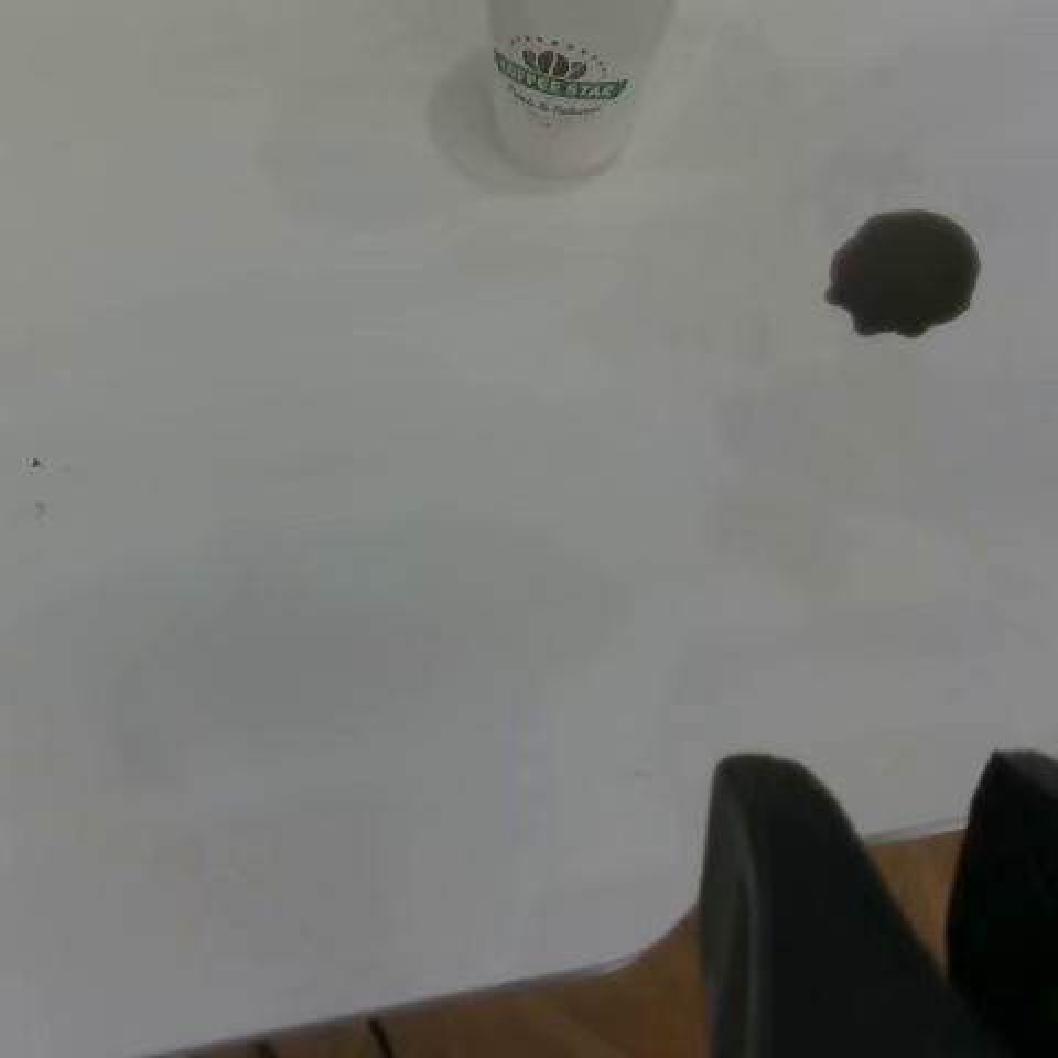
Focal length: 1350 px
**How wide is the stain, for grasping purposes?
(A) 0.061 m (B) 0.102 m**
(A) 0.061 m

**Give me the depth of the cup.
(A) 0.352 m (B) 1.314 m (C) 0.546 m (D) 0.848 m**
(C) 0.546 m

